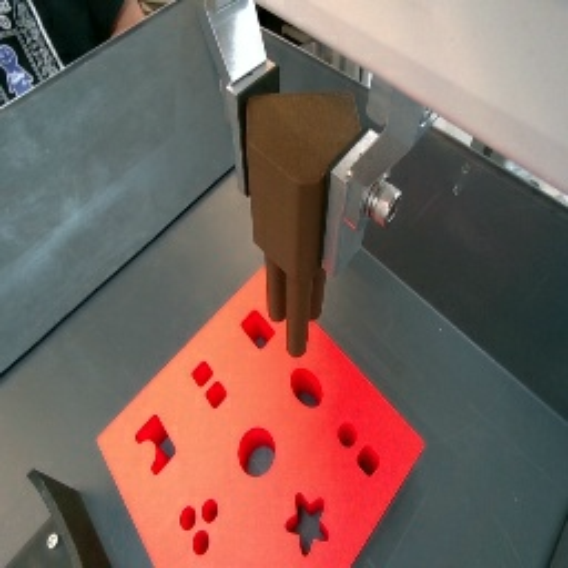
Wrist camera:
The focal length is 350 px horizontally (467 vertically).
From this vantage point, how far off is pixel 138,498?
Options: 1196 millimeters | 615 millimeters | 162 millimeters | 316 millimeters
316 millimeters
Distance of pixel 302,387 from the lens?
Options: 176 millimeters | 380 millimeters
380 millimeters
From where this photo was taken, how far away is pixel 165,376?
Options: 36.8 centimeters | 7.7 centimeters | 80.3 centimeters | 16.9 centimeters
36.8 centimeters
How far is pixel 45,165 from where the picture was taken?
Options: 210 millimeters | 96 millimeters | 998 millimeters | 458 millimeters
458 millimeters
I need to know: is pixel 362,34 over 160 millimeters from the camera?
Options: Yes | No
No
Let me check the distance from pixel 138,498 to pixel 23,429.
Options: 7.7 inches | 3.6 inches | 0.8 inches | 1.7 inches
7.7 inches
